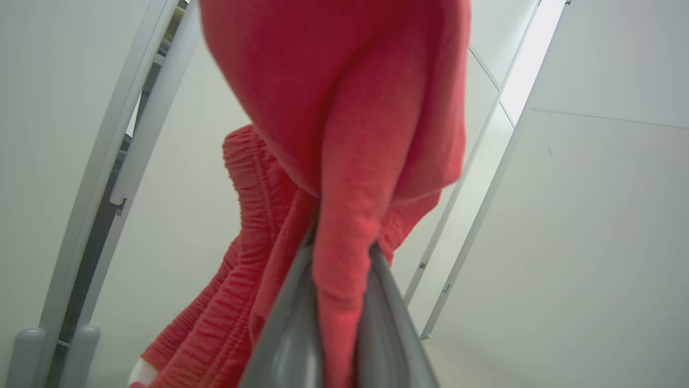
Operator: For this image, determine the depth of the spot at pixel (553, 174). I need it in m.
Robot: 0.849 m from the camera.
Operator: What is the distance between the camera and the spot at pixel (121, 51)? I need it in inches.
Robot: I'd say 15.1 in.
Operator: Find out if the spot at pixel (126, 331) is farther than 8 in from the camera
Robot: yes
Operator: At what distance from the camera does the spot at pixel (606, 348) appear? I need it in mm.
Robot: The camera is 670 mm from the spot at pixel (606, 348).
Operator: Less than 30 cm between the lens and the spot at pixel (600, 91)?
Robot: no
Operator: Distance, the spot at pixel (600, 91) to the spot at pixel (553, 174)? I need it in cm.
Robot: Somewhere around 30.2 cm.
